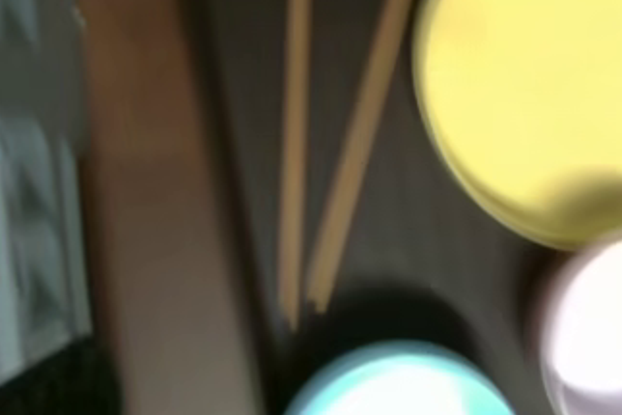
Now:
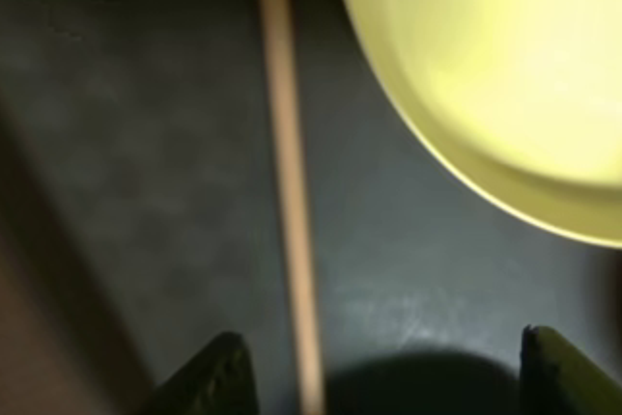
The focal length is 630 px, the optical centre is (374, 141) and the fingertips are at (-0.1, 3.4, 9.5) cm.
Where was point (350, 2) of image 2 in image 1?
[419, 95]
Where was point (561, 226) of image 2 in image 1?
[499, 217]
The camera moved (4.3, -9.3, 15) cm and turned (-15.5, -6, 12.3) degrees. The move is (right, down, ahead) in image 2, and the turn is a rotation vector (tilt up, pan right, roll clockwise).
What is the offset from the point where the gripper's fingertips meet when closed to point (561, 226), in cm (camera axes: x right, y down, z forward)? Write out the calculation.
In image 1: (499, 217)
Lens distortion: small
With the camera's turn undone = (499, 217) rotated by (15.5, 6, -12.3) degrees = (566, 9)
Shift in y = 9 − 226 = -217 px
Pixels from centre = 9 − 141 = -132 px
Depth = (focal length × move down − pixels from centre × move ahead) ÷ shift = (630 × (-9.3) − (-132) × 15) ÷ (-217) = (-5859 − (-1980)) ÷ (-217) = -3879 ÷ (-217) = 17.9 cm
Right of the camera = (x − centre x) × depth ÷ focal length = (561 − 374) × 17.9 ÷ 630 = 5.3 cm
Down from the camera = (y − centre y) × depth ÷ focal length = (226 − 141) × 17.9 ÷ 630 = 2.4 cm
From the fingertips = (right, down, depth) − fingertips = (5.3, 2.4, 17.9) − (-0.1, 3.4, 9.5) = (5.4, -1.0, 8.4) cm
Is that point where the fingertips would close? no
